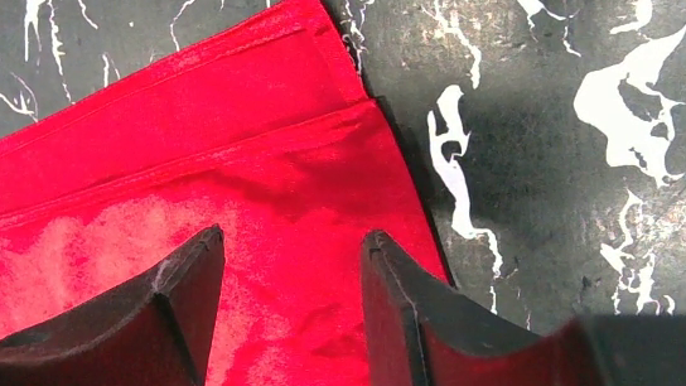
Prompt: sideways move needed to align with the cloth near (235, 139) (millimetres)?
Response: 22 mm to the left

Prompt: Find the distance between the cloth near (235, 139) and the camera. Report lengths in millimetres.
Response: 211 mm

